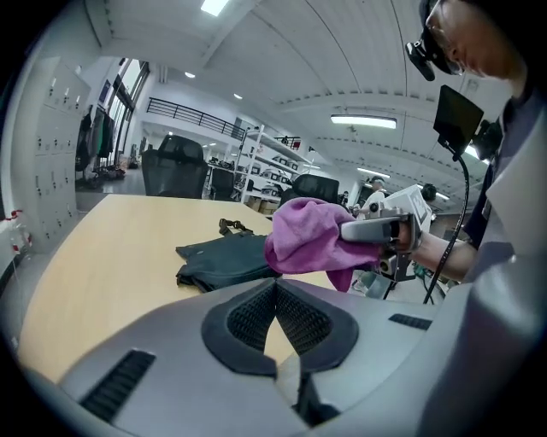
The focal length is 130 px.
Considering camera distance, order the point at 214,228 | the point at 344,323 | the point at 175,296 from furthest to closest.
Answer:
1. the point at 214,228
2. the point at 175,296
3. the point at 344,323

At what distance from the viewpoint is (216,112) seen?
3.029 m

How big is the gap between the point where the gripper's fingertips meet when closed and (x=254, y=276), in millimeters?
185

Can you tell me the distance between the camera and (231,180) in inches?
102.08

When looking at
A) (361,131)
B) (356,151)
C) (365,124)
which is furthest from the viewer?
(356,151)

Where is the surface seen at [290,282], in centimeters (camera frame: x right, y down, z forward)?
(1.3, 5.4, 9.9)

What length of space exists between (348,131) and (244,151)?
2.612m

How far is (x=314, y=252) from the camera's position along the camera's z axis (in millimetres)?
160

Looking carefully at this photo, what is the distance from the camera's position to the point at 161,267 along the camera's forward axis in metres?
0.251

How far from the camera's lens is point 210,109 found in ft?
9.564

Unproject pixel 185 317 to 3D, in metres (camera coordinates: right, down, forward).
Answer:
(-0.046, 0.053, 0.049)

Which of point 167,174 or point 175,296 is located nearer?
point 175,296

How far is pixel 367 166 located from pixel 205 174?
5.289 meters

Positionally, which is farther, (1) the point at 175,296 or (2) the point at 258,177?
(2) the point at 258,177

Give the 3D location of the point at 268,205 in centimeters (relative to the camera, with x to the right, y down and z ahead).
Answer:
(-12.6, -28.8, 310.8)

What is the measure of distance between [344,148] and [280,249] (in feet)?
15.229

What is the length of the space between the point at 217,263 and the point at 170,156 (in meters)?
0.863

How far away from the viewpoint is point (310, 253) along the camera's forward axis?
0.161 metres

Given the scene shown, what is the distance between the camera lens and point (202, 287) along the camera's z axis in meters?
0.233

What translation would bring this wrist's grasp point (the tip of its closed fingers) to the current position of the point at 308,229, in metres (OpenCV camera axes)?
(0.034, -0.038, 0.046)

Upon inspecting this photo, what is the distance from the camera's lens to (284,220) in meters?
0.169

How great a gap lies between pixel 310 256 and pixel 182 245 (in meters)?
0.406

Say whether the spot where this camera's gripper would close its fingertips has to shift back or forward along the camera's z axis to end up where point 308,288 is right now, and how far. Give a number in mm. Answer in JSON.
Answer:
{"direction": "back", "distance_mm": 20}

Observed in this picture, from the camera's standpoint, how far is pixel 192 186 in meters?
0.907

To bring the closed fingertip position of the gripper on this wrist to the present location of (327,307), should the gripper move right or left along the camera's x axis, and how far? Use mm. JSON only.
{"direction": "right", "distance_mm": 23}

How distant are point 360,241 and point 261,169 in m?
2.905
